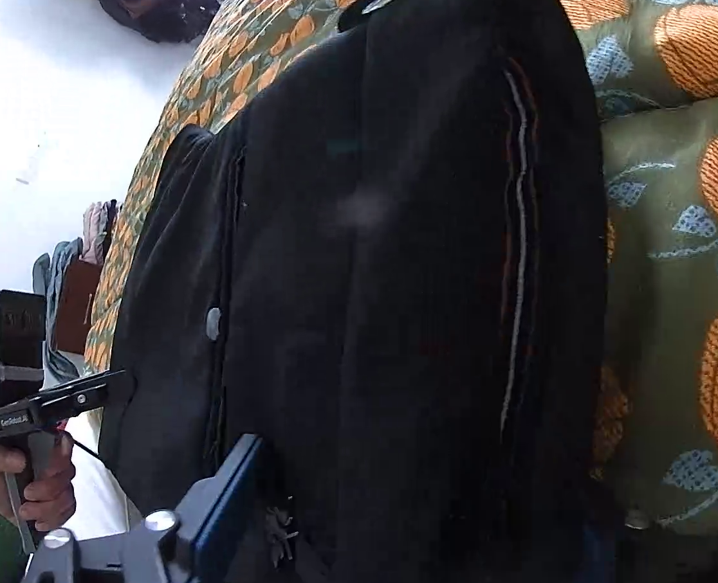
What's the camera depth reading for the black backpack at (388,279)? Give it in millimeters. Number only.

71

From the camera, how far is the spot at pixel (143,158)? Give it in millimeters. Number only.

802

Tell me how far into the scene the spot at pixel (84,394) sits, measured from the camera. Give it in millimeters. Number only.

207

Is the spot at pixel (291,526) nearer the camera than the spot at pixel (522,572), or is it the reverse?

spot at pixel (522,572)

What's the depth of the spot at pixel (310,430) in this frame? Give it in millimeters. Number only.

91

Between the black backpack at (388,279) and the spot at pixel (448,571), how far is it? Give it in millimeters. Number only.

60

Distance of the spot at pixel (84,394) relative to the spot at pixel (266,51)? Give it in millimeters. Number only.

367

